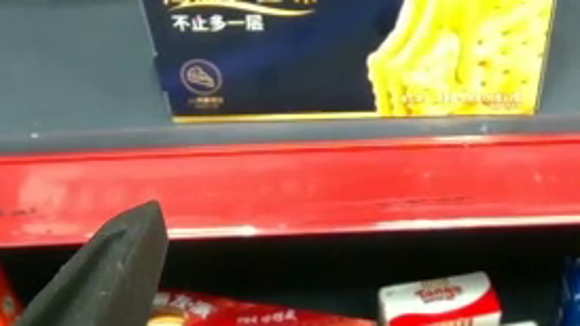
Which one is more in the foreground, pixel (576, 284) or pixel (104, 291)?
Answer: Pixel (104, 291).
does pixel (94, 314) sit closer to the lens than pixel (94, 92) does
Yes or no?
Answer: Yes.
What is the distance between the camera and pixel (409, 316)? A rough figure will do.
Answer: Approximately 556 millimeters.
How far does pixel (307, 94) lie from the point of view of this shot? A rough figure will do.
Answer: Approximately 313 millimeters.
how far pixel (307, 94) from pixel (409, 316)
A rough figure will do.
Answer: Approximately 302 millimeters.
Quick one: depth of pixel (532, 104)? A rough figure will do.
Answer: Approximately 320 millimeters.
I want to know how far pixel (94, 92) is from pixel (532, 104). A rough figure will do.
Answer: Approximately 206 millimeters.
